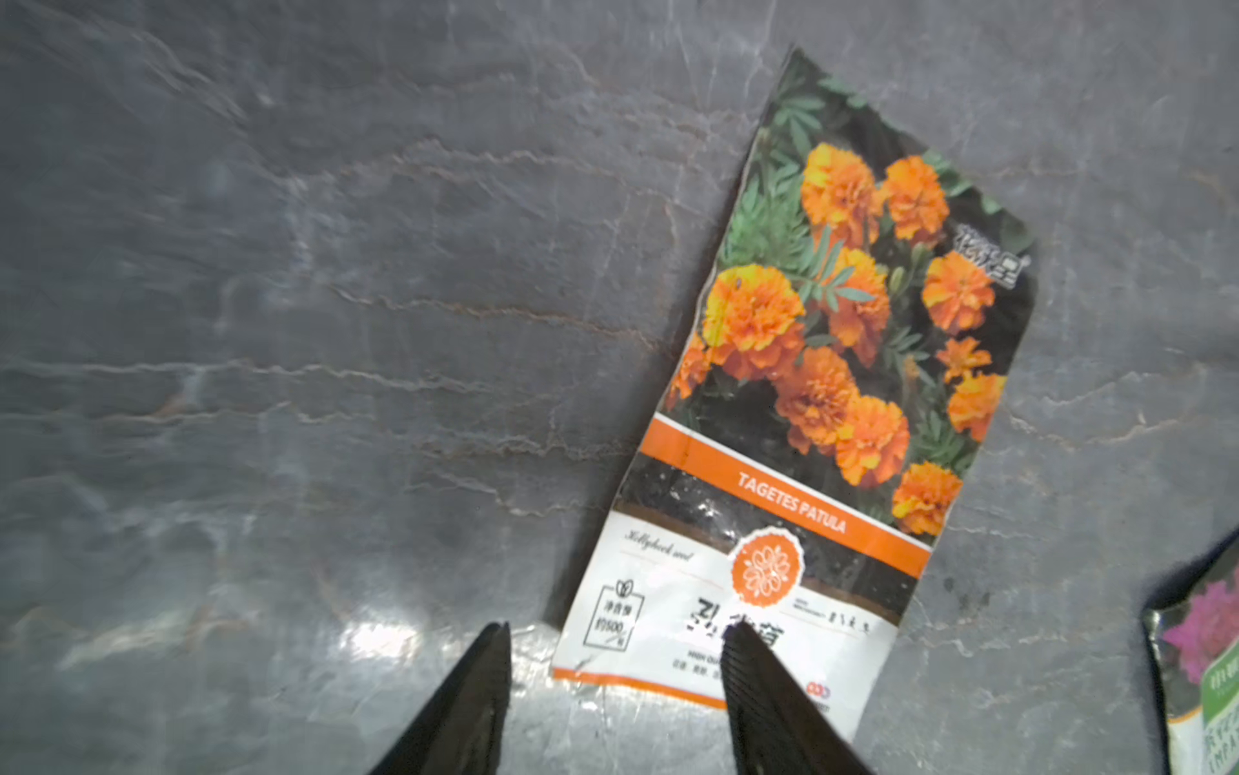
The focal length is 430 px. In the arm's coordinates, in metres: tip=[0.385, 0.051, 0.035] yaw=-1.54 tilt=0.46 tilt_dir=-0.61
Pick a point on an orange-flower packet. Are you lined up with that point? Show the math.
Orange-flower packet: at (823, 423)
Going straight down, the gripper lands at: (589, 578)
Offset right in the image ≈ 0.074 m
Offset up in the image ≈ 0.036 m
Image right, in the arm's axes = (cos(yaw), sin(yaw)) = (cos(-1.54), sin(-1.54)) = (0.031, -1.000)
Image up, in the arm's axes = (-sin(yaw), cos(yaw)) = (1.000, 0.031)
Move = offset right × image right + offset up × image up = 0.074 × (0.031, -1.000) + 0.036 × (1.000, 0.031) = (0.038, -0.073) m
Target = tip + move = (0.385, 0.051) + (0.038, -0.073) = (0.423, -0.022) m
Distance to move = √(0.038² + (-0.073)²) = 0.082 m
Lined up (within 0.02 m)? 0.082 ≥ 0.02, so no
